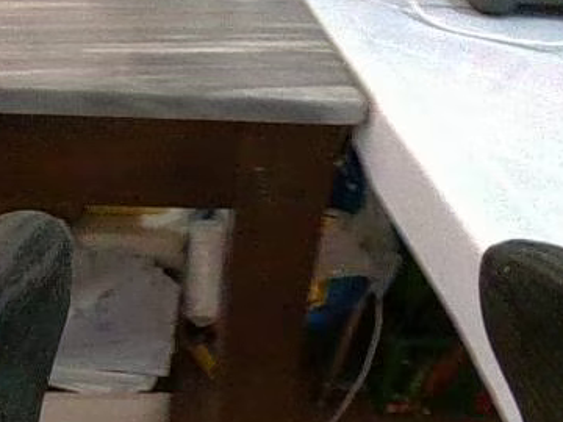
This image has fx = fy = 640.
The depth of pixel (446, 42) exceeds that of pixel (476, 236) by twenty-four centimetres.
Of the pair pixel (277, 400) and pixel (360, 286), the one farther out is pixel (360, 286).
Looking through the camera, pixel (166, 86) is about thirty-five centimetres away.
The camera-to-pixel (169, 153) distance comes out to thirty-eight centimetres.
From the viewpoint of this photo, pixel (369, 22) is fifty-three centimetres away.
